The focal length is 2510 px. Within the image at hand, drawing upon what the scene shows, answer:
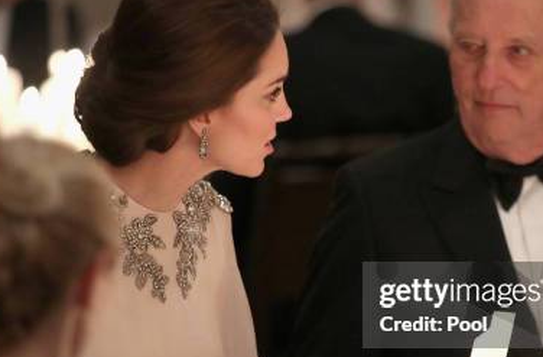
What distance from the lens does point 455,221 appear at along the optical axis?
5914 millimetres

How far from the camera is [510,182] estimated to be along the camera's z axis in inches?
237

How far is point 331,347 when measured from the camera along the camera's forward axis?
19.1ft

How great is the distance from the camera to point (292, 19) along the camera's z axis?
1637 centimetres

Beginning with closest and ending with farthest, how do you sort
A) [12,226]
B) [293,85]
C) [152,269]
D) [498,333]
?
[12,226] → [498,333] → [152,269] → [293,85]

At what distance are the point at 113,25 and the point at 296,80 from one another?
11.3 ft

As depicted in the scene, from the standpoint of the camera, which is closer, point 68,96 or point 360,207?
point 360,207

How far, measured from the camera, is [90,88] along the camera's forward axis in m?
5.37

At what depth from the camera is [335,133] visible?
8.88m

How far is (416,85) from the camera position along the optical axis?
8769 millimetres

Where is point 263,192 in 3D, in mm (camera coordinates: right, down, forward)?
(-27, 50, 8612)

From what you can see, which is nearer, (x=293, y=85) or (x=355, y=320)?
(x=355, y=320)

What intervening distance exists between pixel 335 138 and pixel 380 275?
3.06m

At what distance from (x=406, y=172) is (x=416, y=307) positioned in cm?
34

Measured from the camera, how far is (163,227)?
5.42 metres

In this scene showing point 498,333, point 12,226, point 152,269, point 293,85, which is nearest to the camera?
point 12,226

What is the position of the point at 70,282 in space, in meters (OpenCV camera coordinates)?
(-0.25, 0.13, 3.06)

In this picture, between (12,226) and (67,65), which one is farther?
(67,65)

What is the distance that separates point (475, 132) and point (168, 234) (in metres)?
1.00

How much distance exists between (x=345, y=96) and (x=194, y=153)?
3479mm

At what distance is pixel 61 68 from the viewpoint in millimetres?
9362

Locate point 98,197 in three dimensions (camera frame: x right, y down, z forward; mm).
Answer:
(-213, 23, 3089)

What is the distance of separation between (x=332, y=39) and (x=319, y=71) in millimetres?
122
